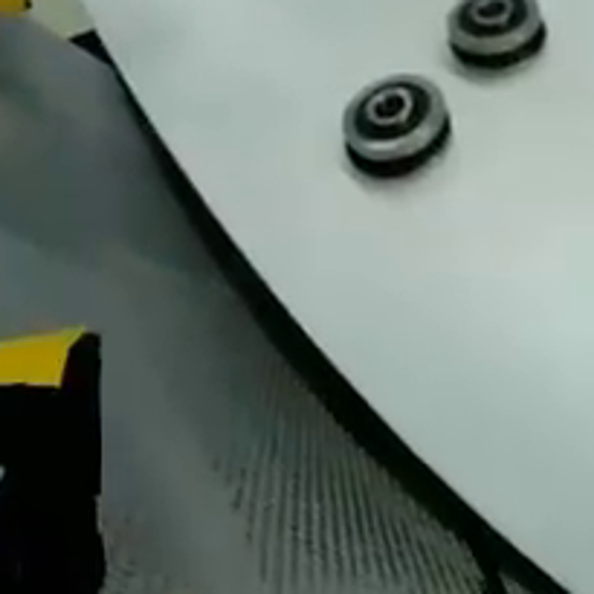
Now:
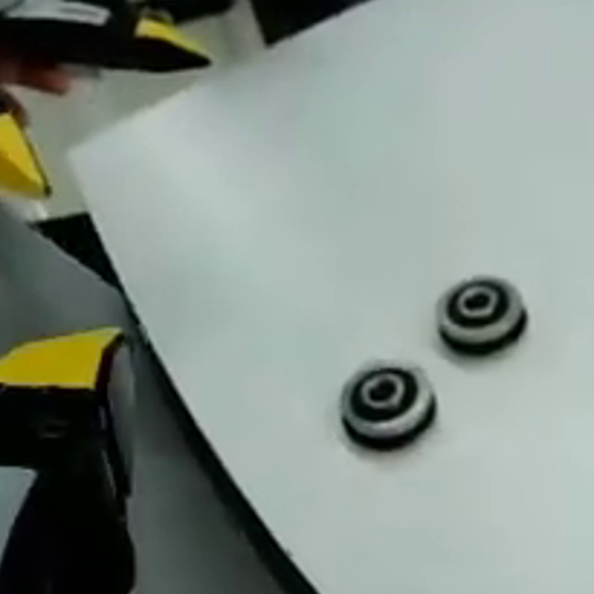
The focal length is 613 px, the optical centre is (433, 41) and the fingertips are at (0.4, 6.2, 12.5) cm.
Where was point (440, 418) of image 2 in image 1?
[452, 138]
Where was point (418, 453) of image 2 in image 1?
[428, 178]
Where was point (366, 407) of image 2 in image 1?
[371, 125]
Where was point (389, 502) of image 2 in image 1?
[397, 237]
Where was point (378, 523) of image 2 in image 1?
[385, 263]
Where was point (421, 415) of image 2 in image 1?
[432, 134]
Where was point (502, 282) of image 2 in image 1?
out of view
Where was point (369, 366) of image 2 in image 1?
[375, 82]
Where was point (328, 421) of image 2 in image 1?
[330, 149]
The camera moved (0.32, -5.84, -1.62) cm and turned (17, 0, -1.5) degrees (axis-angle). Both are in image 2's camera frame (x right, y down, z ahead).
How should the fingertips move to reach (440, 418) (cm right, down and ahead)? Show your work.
Match in image 1: (452, 138)
Lens distortion: too large to triangulate
Depth by eye ≈ 23.9 cm
Right of the camera ≈ 0.3 cm
Down from the camera ≈ 17.0 cm
Offset = (right, down, depth) - fingertips = (0.3, 17.0, 23.9) - (0.4, 6.2, 12.5) = (-0.1, 10.8, 11.4) cm
Is that point where the fingertips would close? no
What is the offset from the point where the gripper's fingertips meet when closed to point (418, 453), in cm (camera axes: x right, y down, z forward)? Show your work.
Match in image 1: (428, 178)
Lens distortion: too large to triangulate
Depth by eye ≈ 22.3 cm
Right of the camera ≈ -0.7 cm
Down from the camera ≈ 17.9 cm
Offset = (right, down, depth) - fingertips = (-0.7, 17.9, 22.3) - (0.4, 6.2, 12.5) = (-1.1, 11.7, 9.8) cm
Is that point where the fingertips would close? no
